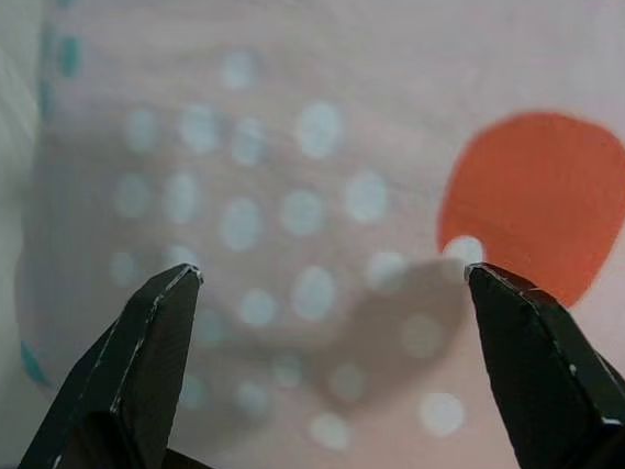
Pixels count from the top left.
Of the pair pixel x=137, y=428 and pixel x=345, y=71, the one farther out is pixel x=345, y=71.
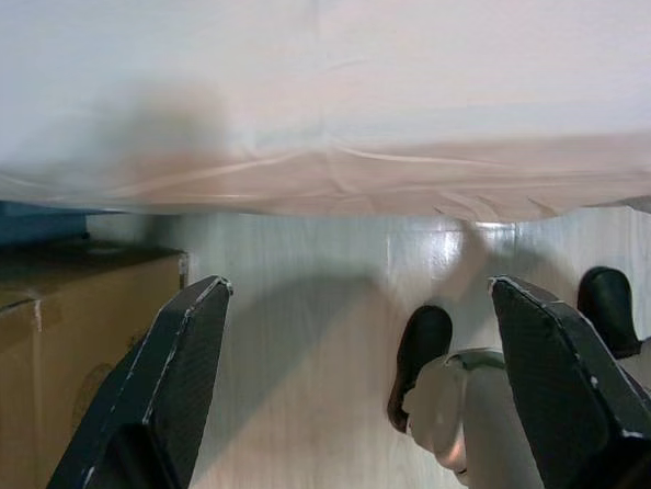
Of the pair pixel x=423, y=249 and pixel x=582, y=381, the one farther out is pixel x=423, y=249.
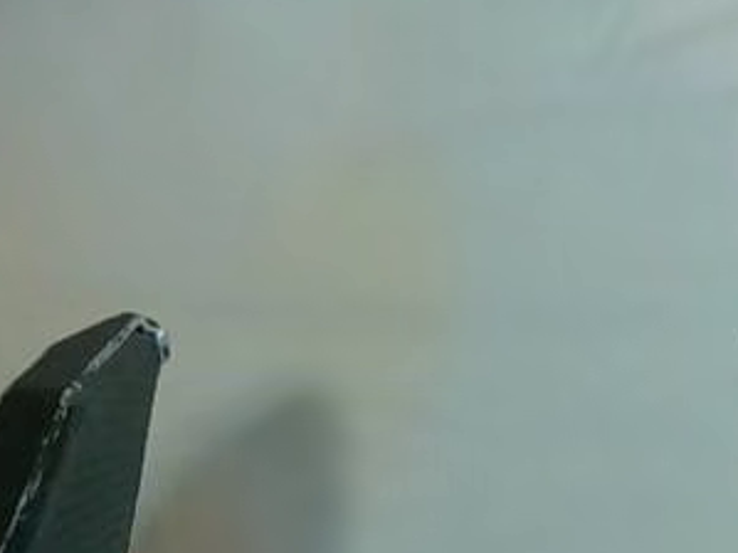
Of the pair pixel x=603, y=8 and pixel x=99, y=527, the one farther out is pixel x=603, y=8.
